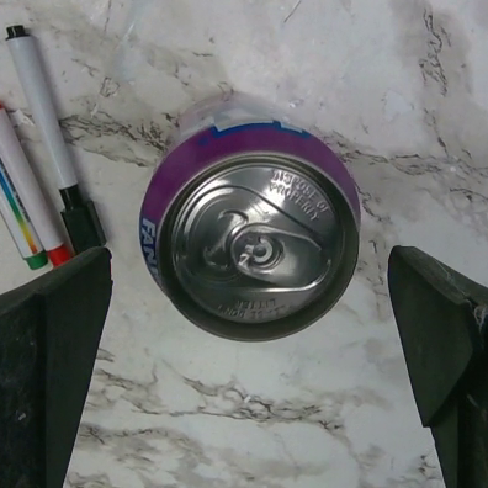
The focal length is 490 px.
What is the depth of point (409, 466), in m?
0.309
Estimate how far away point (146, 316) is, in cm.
25.3
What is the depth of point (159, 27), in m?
0.216
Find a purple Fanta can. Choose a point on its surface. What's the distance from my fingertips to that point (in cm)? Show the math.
Where the fingertips would meet: pixel (249, 254), depth ≈ 14.9 cm
Purple Fanta can: pixel (249, 223), depth ≈ 12.6 cm
Forward = object depth − fingertip depth = 12.6 − 14.9 = -2.3 cm
Right of the fingertips ≈ 0.1 cm
Down from the fingertips ≈ -1.1 cm
Total distance = √(forward² + right² + down²) = √((-2.3)² + 0.1² + (-1.1)²) = 2.6 cm
